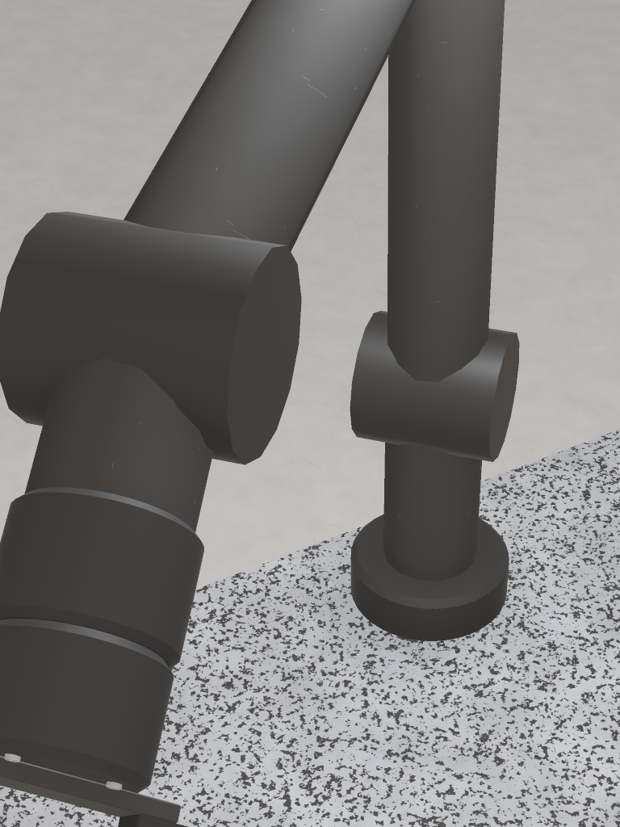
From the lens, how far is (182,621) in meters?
0.539

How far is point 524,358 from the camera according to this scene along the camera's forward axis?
2.775 meters

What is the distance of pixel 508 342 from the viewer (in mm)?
957

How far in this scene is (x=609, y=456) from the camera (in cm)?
119.8

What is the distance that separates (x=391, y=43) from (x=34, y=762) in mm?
329

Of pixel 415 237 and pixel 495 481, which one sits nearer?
pixel 415 237

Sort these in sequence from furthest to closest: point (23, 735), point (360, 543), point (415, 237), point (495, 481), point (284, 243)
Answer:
1. point (495, 481)
2. point (360, 543)
3. point (415, 237)
4. point (284, 243)
5. point (23, 735)

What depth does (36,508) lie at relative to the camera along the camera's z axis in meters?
0.533

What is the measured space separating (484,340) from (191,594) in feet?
1.450

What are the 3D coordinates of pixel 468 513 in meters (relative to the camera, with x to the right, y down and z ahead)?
(0.097, 0.061, 1.021)

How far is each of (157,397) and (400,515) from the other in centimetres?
48.8

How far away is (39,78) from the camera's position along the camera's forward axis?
369.5 cm

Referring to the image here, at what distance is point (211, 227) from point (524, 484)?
0.632 metres

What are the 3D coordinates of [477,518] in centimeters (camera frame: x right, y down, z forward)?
(10.4, 6.5, 104.0)

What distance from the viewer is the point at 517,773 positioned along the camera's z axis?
95.8 cm

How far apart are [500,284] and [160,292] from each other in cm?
245.4

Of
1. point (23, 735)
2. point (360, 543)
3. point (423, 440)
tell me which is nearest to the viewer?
point (23, 735)

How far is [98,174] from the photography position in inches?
130.82

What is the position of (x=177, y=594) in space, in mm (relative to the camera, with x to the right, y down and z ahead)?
(-42, 58, 535)

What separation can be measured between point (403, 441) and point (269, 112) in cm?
39.7

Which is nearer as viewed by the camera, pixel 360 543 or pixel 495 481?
pixel 360 543

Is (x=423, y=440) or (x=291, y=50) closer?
(x=291, y=50)

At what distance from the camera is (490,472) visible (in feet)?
8.283
